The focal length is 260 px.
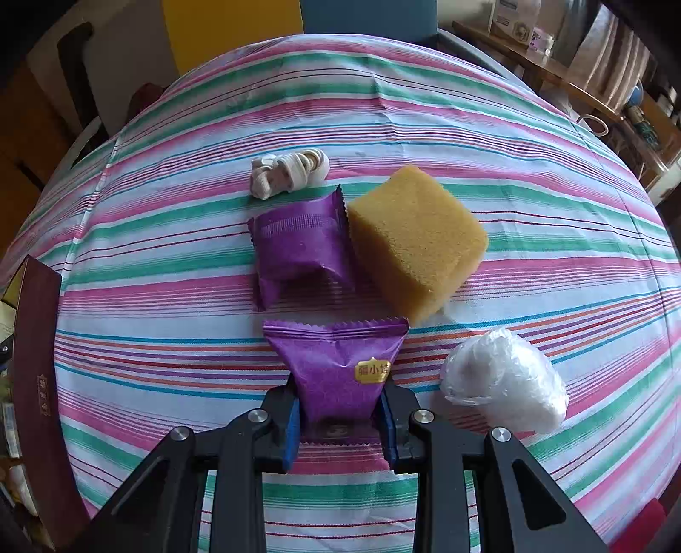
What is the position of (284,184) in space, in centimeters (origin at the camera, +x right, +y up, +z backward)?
(-3.5, 7.2, -15.4)

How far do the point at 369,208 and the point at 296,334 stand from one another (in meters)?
0.07

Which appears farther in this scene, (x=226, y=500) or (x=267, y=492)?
(x=267, y=492)

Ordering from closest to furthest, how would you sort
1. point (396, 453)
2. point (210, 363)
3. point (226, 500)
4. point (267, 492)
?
point (226, 500) < point (396, 453) < point (267, 492) < point (210, 363)

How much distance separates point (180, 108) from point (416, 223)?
1.000ft

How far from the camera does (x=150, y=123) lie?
21.0 cm

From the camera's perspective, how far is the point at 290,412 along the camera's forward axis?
83 millimetres

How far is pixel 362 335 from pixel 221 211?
5.35 inches

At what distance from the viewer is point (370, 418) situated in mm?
95

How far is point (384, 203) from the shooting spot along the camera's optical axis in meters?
0.12

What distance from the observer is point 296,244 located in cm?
11.8

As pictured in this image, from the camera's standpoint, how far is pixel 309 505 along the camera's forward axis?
101 millimetres

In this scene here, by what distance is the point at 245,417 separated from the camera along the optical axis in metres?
0.08

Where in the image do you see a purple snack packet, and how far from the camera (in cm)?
[341, 370], 9.2 cm

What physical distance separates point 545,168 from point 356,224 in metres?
0.22

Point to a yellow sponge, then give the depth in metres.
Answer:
[417, 243], 0.111 metres

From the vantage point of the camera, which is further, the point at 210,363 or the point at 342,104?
the point at 342,104

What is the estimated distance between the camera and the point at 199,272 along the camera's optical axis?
0.490 ft

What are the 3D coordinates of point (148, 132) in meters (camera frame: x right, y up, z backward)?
(-0.238, 0.206, -0.212)
